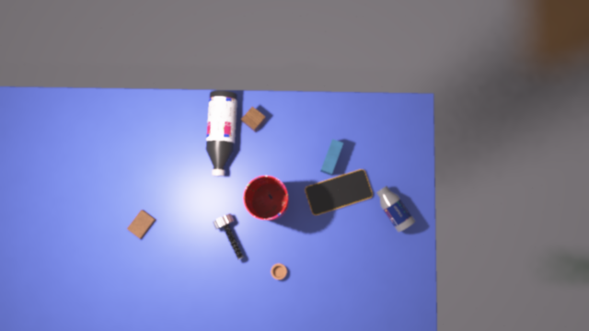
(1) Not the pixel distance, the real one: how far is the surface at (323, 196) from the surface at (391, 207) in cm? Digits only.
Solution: 16.3
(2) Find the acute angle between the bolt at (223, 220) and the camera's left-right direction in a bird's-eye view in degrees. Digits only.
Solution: 64
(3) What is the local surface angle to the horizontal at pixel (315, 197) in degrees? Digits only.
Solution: 0
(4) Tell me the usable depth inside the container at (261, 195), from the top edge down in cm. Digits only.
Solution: 15.6
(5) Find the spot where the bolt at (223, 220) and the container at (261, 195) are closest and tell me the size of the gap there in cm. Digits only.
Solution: 4.9
